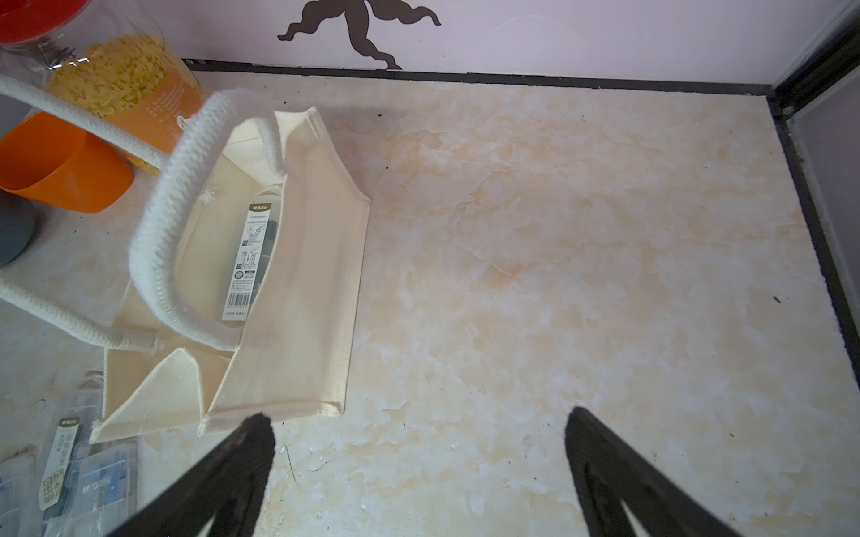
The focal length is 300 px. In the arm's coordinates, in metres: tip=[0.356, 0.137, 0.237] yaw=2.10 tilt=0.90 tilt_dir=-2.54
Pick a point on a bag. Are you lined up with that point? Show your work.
Bag: at (287, 278)
Going straight down, the gripper lands at: (441, 416)
Gap right in the image ≈ -0.113 m
Gap up in the image ≈ 0.090 m
Image right, in the arm's axes = (cos(yaw), sin(yaw)) = (cos(2.10), sin(2.10)) = (-0.505, 0.863)
Image up, in the arm's axes = (-sin(yaw), cos(yaw)) = (-0.863, -0.505)
Move = gap right · image right + gap up · image up = -0.113 · (-0.505, 0.863) + 0.090 · (-0.863, -0.505) = (-0.021, -0.143) m
Goal = tip + move = (0.356, 0.137) + (-0.021, -0.143) = (0.335, -0.006) m
Length of the move = √((-0.021)² + (-0.143)²) = 0.145 m
Lined up (within 0.02 m)? 0.145 ≥ 0.02, so no
